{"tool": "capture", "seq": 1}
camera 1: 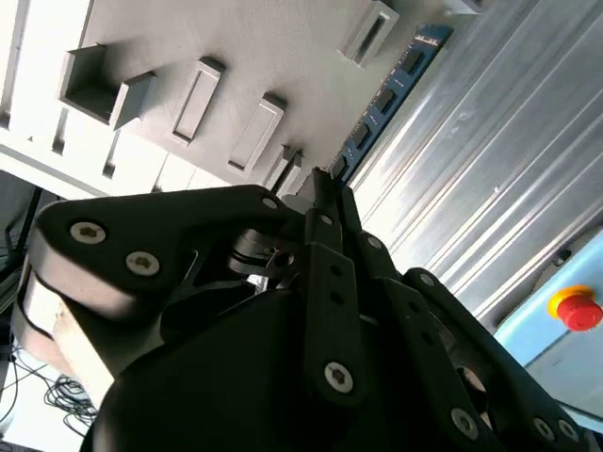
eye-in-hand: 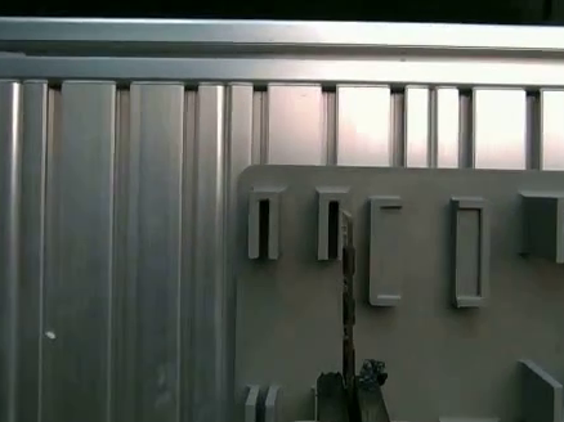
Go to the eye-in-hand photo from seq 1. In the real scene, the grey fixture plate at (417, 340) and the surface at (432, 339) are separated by 0.3 inches, point to point.
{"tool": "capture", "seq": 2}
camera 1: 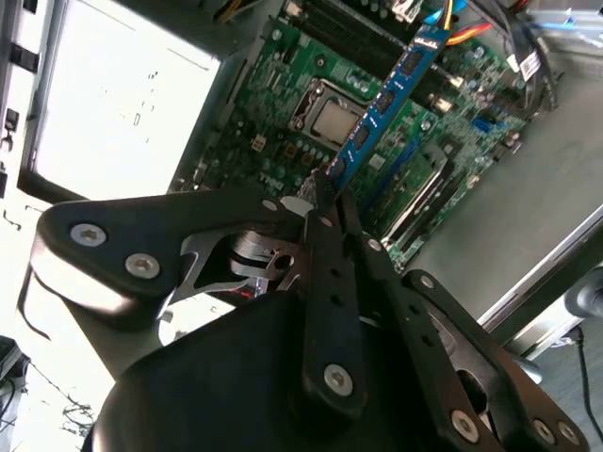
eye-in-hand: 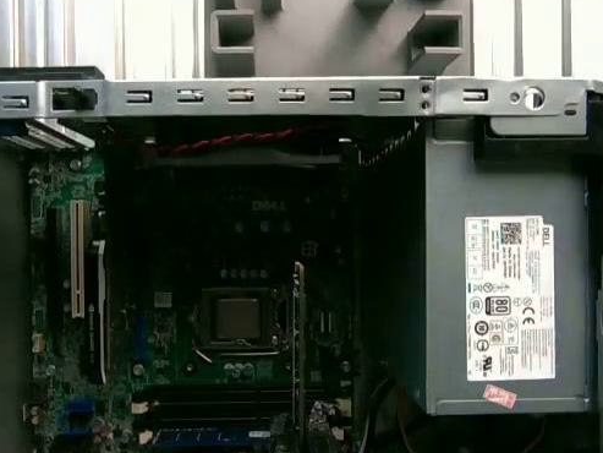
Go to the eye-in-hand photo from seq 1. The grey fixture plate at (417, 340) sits 11.2 inches from the camera.
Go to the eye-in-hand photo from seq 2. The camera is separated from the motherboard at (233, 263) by 14.2 inches.
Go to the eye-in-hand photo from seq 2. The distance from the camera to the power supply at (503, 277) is 9.2 inches.
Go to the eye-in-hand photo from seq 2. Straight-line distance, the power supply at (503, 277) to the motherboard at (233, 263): 7.6 inches.
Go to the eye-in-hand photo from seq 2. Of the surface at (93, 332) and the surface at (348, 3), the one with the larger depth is the surface at (348, 3).
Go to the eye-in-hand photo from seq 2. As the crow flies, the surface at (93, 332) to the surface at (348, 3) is 12.0 inches.
